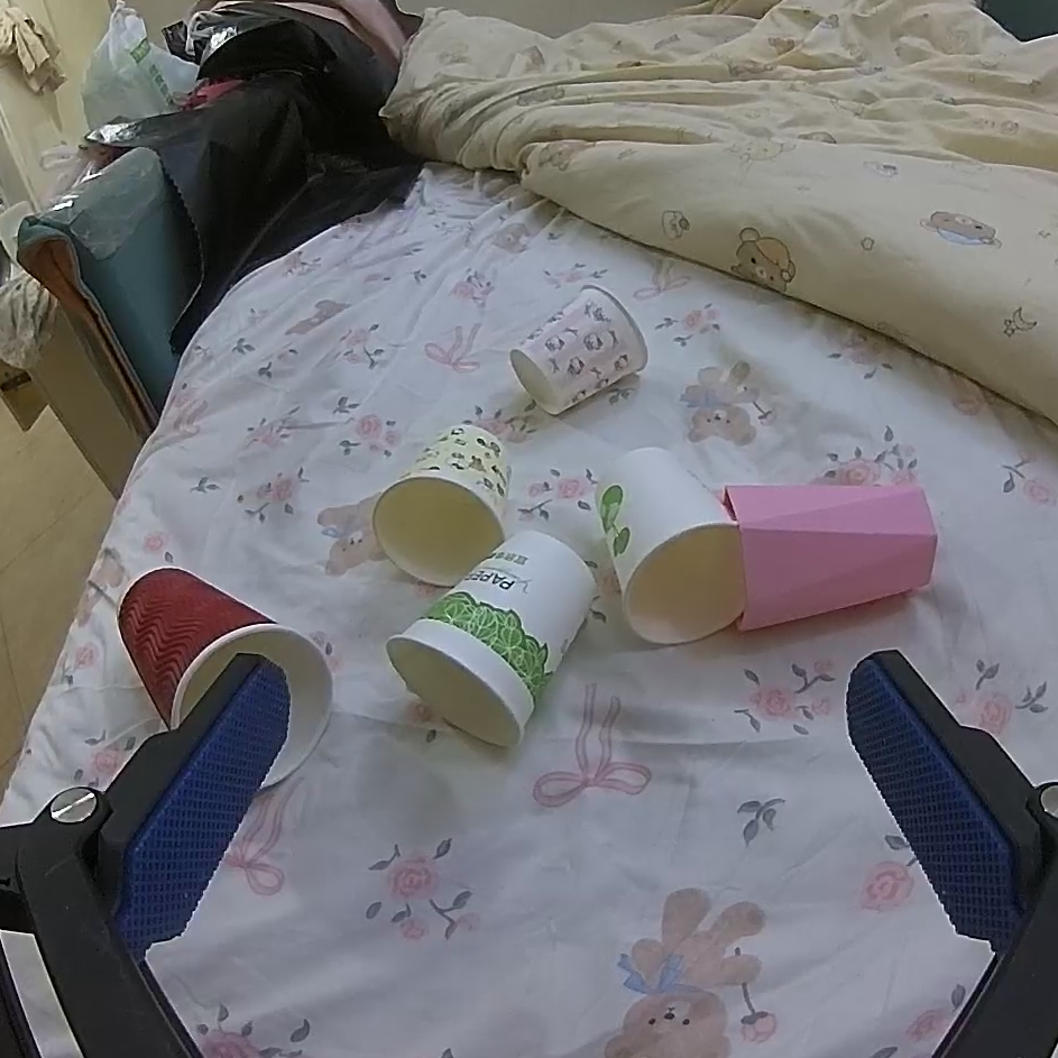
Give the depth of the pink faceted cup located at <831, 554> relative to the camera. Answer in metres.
~0.285 m
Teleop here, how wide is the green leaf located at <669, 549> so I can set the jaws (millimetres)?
~58 mm
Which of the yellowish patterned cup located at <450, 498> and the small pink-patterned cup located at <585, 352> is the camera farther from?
the small pink-patterned cup
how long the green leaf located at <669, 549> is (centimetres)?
~9.8 cm
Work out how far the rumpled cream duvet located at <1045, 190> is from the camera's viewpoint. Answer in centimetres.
~44.6 cm
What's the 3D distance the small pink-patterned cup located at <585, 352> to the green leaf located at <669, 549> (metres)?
~0.186 m
